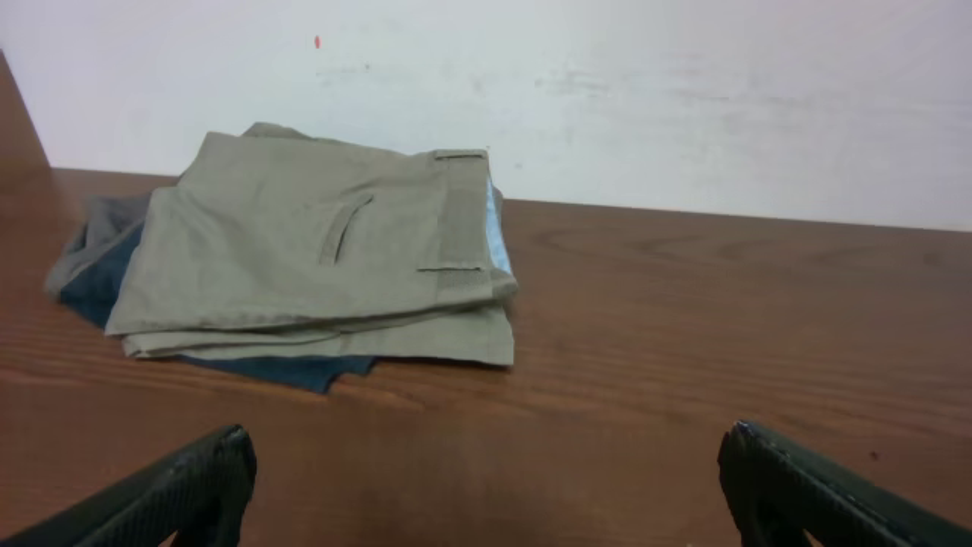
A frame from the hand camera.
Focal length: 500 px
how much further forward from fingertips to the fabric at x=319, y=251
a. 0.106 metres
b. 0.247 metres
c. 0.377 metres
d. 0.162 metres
b. 0.247 metres
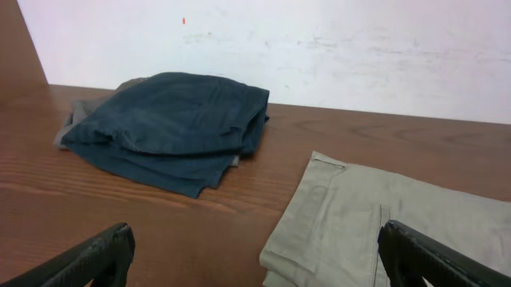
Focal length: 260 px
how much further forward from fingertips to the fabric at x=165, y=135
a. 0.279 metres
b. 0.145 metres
a. 0.279 metres
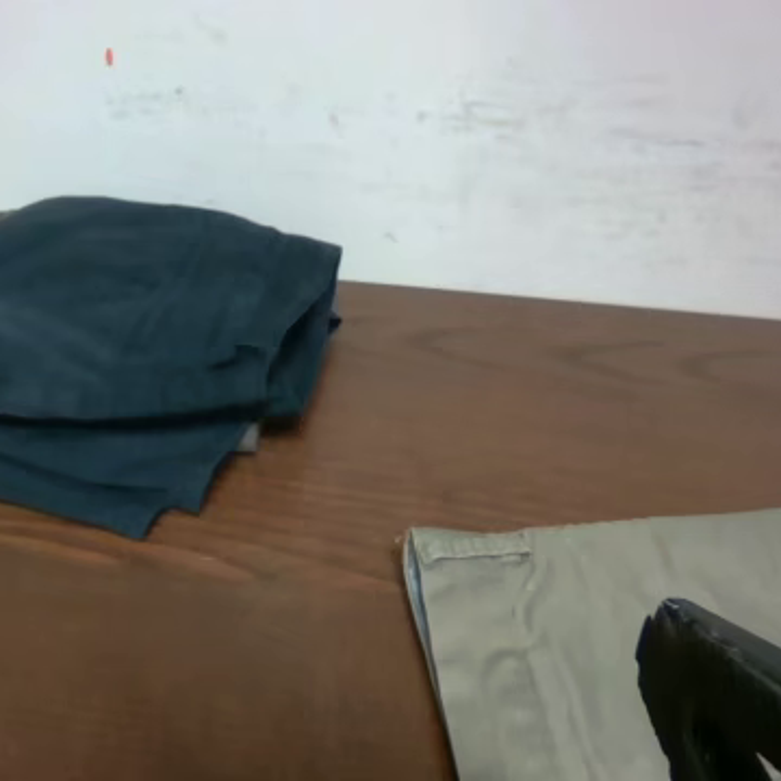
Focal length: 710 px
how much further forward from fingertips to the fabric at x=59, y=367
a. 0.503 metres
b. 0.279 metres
b. 0.279 metres
